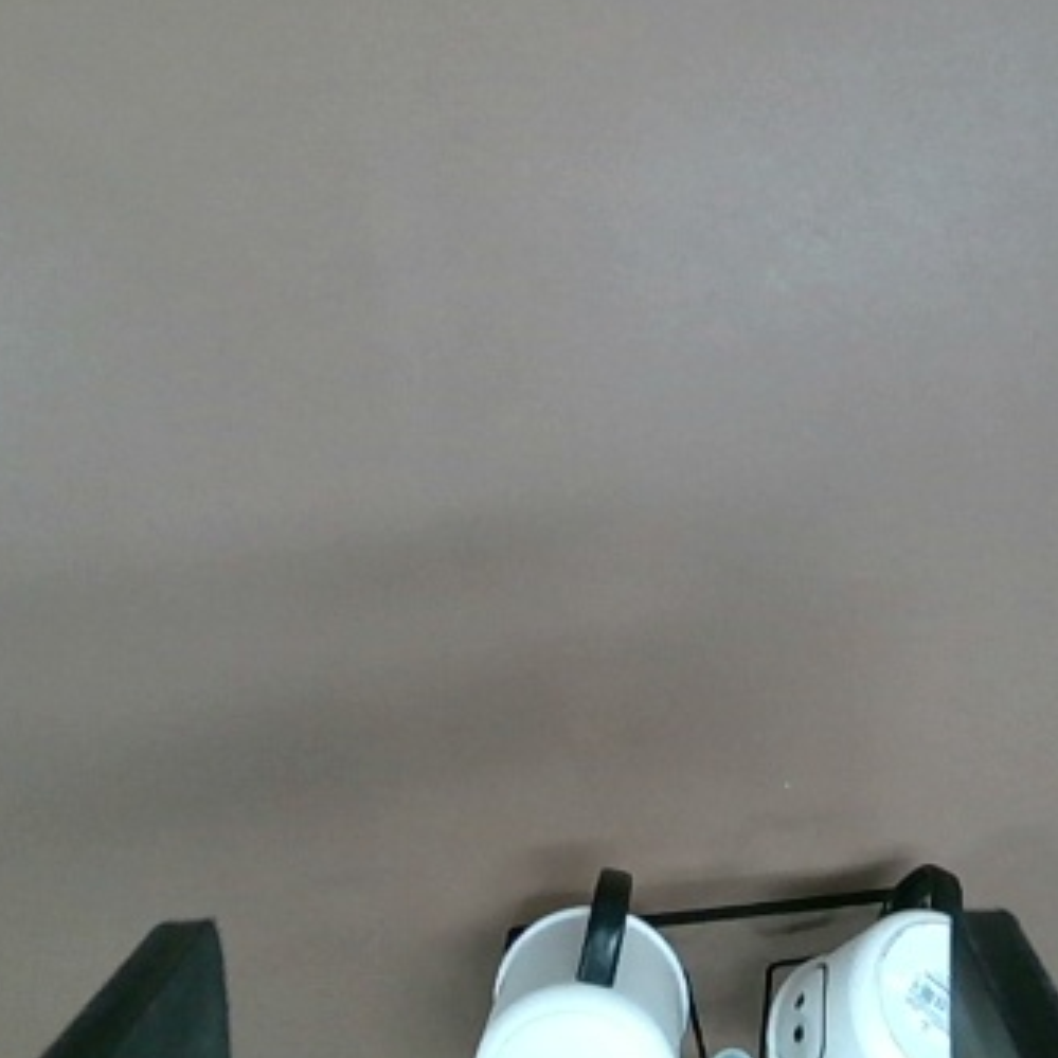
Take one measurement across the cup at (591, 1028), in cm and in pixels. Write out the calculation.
True span ≈ 8.2 cm
Endpoints: (489, 1017), (682, 1039)
Span in the image = sqrt((682 - 489)^2 + (1039 - 1017)^2) = 194 px
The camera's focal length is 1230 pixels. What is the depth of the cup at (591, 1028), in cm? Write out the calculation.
Depth = focal length * true span / span in the image = 1230 * 8.2 / 194 = 52.0 cm
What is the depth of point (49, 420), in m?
0.628
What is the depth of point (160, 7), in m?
0.602
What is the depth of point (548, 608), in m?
0.639
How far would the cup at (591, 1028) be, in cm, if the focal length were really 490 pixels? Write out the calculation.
Depth = focal length * true span / span in the image = 490 * 8.2 / 194 = 20.7 cm
